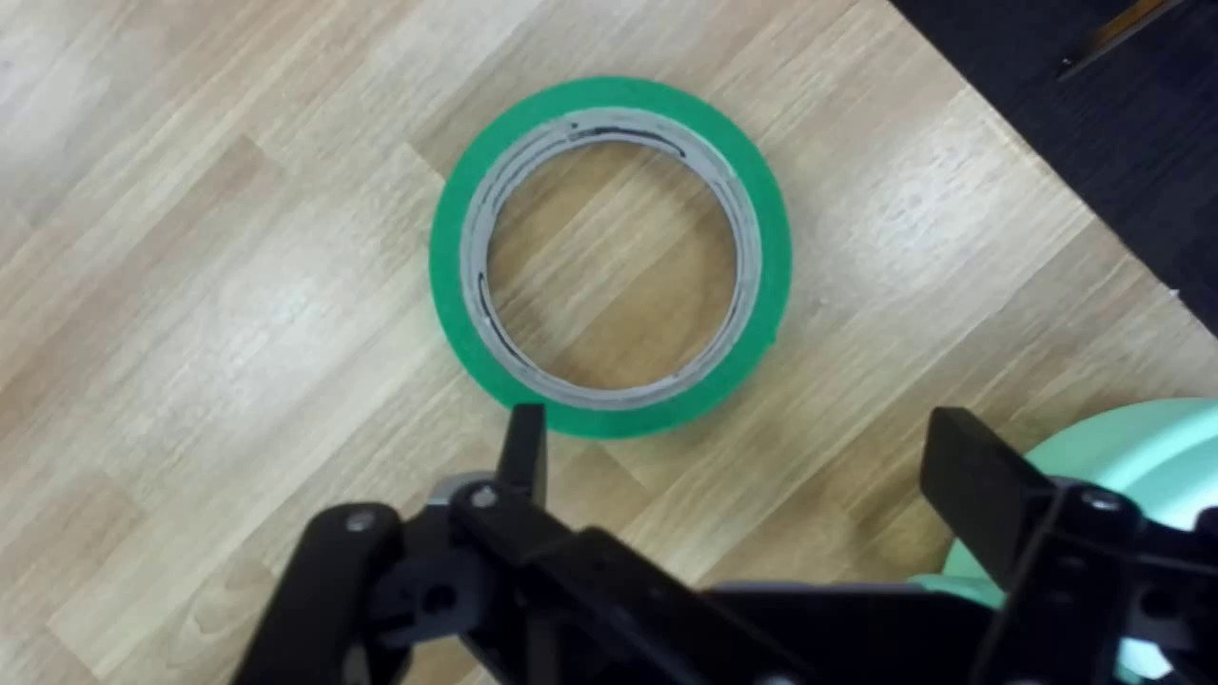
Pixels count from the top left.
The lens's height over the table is 218 mm.
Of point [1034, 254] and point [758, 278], point [758, 278] is higher.
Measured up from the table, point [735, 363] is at 26 mm.
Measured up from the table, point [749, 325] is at 26 mm.
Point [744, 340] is 26 mm above the table.
